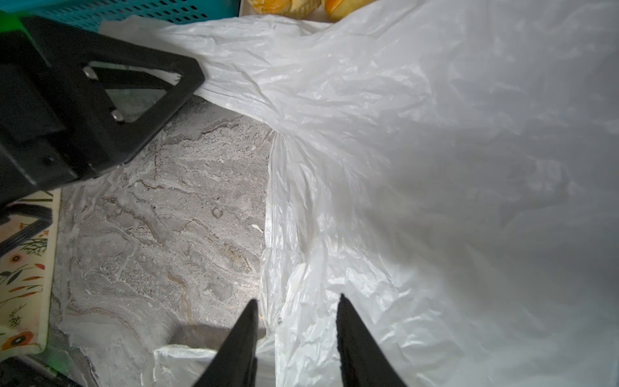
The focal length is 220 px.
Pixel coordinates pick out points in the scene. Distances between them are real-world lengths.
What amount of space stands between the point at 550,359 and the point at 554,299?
3.8 cm

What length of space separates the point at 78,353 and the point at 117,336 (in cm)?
7.9

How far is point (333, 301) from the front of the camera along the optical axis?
185 millimetres

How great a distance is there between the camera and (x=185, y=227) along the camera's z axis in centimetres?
25.1

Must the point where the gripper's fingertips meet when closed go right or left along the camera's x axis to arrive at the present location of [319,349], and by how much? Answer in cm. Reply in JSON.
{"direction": "right", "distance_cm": 2.0}

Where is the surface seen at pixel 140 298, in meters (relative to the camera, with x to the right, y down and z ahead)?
(-0.194, 0.127, 0.266)

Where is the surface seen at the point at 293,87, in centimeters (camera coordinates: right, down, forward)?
(-0.4, -6.8, 15.7)

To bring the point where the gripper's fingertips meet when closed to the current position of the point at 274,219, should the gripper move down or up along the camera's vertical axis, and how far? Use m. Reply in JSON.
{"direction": "up", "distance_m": 0.022}

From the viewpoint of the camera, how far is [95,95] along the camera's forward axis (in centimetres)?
11.2

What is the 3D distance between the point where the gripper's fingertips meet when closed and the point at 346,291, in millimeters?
101

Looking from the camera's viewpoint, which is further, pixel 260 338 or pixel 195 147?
pixel 195 147

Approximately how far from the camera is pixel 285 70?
0.496 feet

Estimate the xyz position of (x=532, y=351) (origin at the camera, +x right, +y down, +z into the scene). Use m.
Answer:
(0.162, 0.106, 0.150)

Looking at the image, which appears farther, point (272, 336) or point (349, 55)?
point (272, 336)

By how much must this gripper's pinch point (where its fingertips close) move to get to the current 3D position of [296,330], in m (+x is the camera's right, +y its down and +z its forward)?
(-0.001, 0.069, 0.099)

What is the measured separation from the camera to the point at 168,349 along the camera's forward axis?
23.0 cm

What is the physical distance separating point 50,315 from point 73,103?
388 mm

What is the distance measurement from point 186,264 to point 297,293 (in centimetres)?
14.0

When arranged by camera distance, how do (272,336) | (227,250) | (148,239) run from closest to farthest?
1. (272,336)
2. (227,250)
3. (148,239)

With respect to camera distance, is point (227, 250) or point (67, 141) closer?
point (67, 141)

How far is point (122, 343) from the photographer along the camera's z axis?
271 mm

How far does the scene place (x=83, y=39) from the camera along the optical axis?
0.359 feet

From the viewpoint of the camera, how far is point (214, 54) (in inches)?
6.13

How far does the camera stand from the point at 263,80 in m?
0.16

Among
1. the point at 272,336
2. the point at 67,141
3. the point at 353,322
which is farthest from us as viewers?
the point at 272,336

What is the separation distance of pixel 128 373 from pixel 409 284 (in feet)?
1.13
